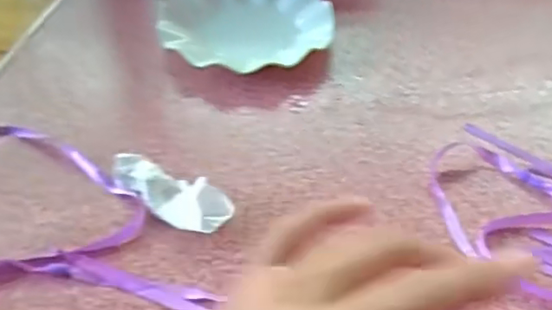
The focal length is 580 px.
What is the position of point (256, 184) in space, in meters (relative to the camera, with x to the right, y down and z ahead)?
(-0.016, 0.024, 0.477)

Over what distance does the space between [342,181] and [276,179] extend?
5.6 cm

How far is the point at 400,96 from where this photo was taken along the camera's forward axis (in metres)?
0.56

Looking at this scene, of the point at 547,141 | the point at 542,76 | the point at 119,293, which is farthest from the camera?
the point at 542,76

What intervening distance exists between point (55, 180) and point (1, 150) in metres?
0.07

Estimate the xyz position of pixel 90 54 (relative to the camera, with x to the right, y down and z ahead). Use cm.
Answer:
(-19.4, -10.5, 61.3)

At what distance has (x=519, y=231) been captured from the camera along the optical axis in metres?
0.44

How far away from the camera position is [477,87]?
1.874 ft

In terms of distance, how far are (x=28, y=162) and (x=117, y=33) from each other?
21.3 cm

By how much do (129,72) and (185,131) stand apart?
0.11 meters

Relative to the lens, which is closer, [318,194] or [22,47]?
[318,194]

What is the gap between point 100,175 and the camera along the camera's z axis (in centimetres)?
47.7

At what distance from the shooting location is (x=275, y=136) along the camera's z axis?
1.713 ft

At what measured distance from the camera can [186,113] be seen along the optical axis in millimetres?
547

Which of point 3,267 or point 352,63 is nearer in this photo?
point 3,267

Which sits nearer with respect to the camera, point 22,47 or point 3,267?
point 3,267

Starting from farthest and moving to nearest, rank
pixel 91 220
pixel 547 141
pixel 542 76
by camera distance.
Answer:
pixel 542 76 > pixel 547 141 > pixel 91 220

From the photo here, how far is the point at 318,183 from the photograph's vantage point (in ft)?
1.57

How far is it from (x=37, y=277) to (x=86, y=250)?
1.42 inches

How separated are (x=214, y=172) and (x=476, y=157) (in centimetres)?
22.6

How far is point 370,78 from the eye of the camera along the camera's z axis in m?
0.58

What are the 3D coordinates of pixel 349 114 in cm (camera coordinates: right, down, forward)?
(6.9, -3.8, 53.9)

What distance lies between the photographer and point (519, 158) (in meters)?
0.50
